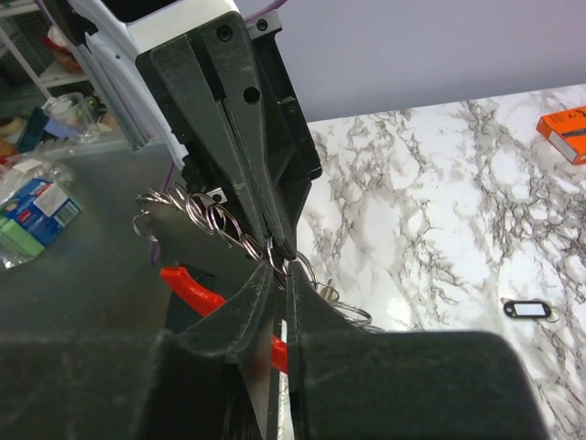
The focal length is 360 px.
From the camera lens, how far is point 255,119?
0.17 metres

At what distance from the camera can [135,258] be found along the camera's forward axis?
57.4 centimetres

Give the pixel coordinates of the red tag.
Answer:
(188, 286)

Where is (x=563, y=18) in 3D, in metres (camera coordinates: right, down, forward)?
(0.461, -0.349, 0.612)

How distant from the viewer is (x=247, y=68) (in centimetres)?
17.4

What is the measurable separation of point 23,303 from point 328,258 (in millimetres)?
479

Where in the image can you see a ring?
(311, 269)

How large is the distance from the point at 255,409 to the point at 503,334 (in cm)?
40.9

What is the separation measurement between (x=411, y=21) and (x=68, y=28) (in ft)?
1.72

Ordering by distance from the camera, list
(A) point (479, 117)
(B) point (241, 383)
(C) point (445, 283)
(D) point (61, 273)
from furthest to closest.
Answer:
(A) point (479, 117) > (D) point (61, 273) > (C) point (445, 283) > (B) point (241, 383)

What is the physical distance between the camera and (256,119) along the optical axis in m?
0.17

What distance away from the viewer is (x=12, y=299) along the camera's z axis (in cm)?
56.4

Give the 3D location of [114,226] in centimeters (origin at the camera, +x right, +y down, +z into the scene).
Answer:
(-31.8, 0.9, 63.1)

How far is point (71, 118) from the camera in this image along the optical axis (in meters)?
1.87

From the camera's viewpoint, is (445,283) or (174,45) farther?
(445,283)

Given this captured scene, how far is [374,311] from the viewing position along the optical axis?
44.8 cm

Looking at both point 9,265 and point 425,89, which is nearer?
point 9,265

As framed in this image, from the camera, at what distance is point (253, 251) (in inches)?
6.29

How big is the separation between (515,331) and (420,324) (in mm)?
102
